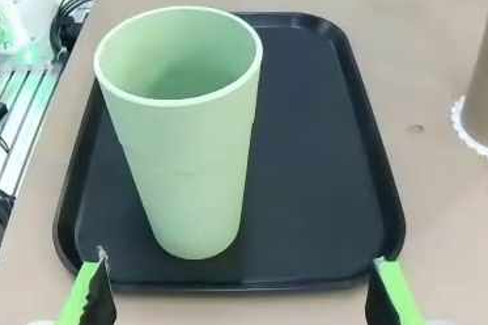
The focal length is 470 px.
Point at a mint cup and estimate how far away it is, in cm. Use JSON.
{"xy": [178, 70], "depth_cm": 28.7}
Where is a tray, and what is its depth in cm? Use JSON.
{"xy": [323, 214], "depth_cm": 35.7}
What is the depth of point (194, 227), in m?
0.30
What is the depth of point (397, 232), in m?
0.33
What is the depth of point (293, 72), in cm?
47.7
